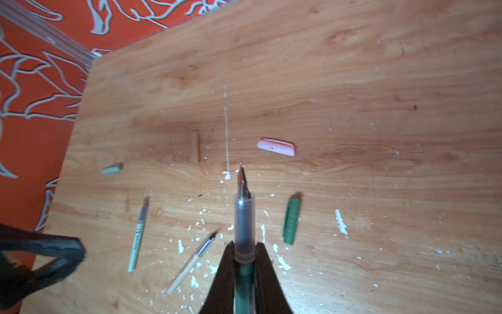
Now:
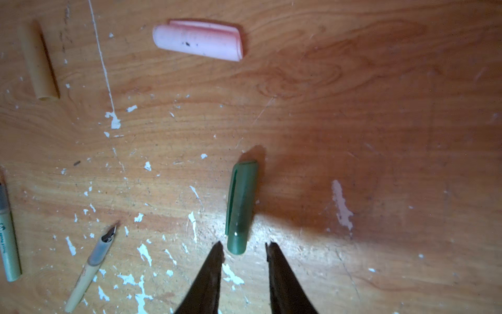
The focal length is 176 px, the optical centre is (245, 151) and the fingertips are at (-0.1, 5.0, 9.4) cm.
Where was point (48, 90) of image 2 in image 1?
[197, 159]
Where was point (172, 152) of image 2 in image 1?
[256, 192]
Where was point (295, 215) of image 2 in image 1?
[318, 227]
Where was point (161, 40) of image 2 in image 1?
[260, 145]
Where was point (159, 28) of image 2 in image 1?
[260, 141]
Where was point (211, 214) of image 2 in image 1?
[274, 226]
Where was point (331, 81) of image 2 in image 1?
[331, 167]
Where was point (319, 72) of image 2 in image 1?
[326, 163]
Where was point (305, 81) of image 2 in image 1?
[320, 166]
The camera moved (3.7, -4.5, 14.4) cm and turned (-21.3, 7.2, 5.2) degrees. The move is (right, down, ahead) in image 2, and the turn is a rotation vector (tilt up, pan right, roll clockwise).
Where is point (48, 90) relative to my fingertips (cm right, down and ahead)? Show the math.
Match in image 1: (197, 159)
Lens distortion: small
Corrected for the turn = (197, 159) rotated by (21.3, -7.2, -5.2) degrees = (167, 96)
Disparity in x = 167 − 48 = 119 px
Pixels from centre = 167 − 245 = -78 px
Depth = (focal length × move right − pixels from centre × move ahead) / disparity = (176 × 3.7 − (-78) × 14.4) / 119 = (651.2 − (-1123.2)) / 119 = 1774.4 / 119 = 14.9 cm
Right of the camera ≈ -16.7 cm
Down from the camera ≈ -4.8 cm
Offset = (right, down, depth) − fingertips = (-16.7, -4.8, 14.9) − (-0.1, 5.0, 9.4) = (-16.6, -9.8, 5.5) cm
Is that point where the fingertips would close? no
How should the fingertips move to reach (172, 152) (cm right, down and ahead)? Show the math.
Match in image 1: (256, 192)
Lens distortion: small
Corrected for the turn = (256, 192) rotated by (21.3, -7.2, -5.2) degrees = (234, 126)
Disparity in x = 234 − 172 = 62 px
Pixels from centre = 234 − 245 = -11 px
Depth = (focal length × move right − pixels from centre × move ahead) / disparity = (176 × 3.7 − (-11) × 14.4) / 62 = (651.2 − (-158.4)) / 62 = 809.6 / 62 = 13.1 cm
Right of the camera = (x − centre x) × depth / focal length = (172 − 245) × 13.1 / 176 = -5.4 cm
Down from the camera = (y − centre y) × depth / focal length = (152 − 151) × 13.1 / 176 = 0.1 cm
Offset = (right, down, depth) − fingertips = (-5.4, 0.1, 13.1) − (-0.1, 5.0, 9.4) = (-5.3, -4.9, 3.7) cm
Is that point where the fingertips would close? no
